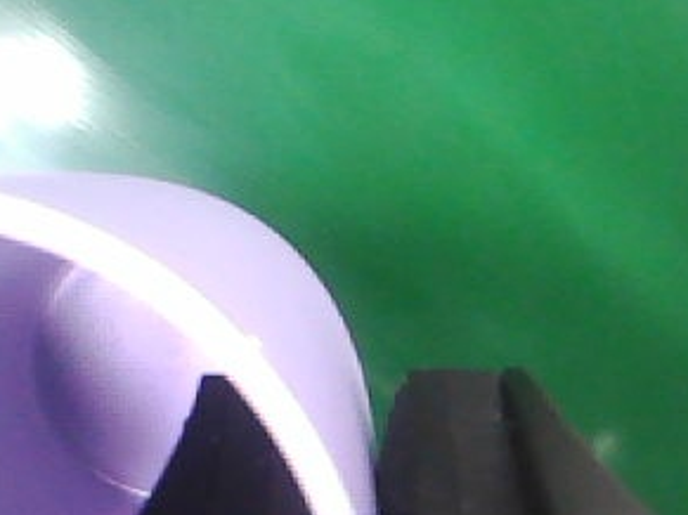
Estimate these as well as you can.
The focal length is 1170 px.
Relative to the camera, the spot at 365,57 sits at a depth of 0.24 m.
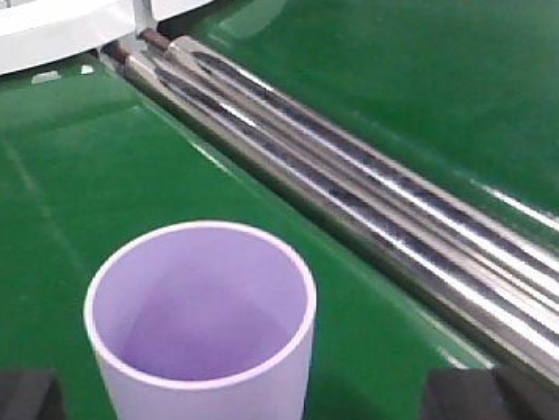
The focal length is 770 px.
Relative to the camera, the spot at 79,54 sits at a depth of 0.60 m.
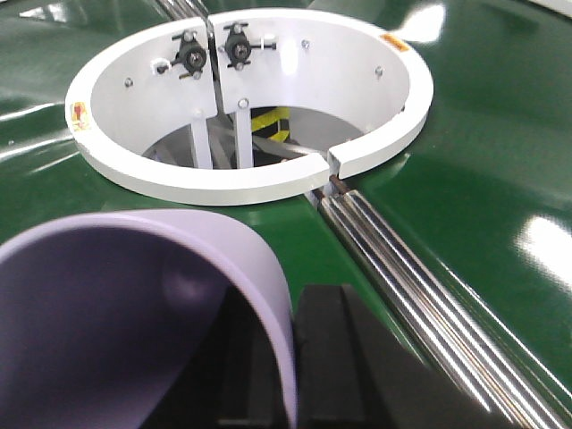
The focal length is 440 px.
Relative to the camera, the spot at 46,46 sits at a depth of 0.96 m.
